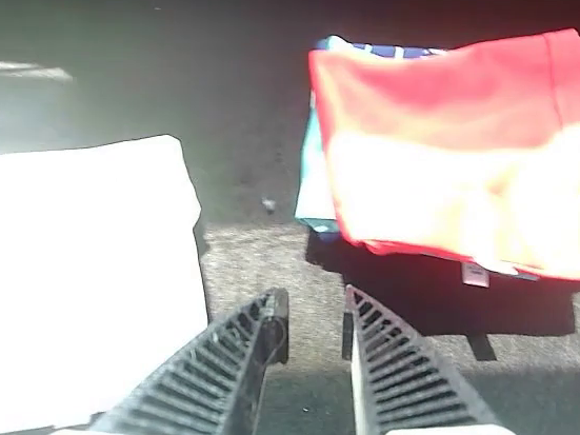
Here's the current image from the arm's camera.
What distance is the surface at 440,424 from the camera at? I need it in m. around 0.085 m
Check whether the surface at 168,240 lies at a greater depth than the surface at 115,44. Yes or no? no
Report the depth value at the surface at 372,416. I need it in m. around 0.087 m
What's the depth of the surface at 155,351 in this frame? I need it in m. around 0.256 m
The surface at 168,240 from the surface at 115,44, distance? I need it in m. around 0.151 m
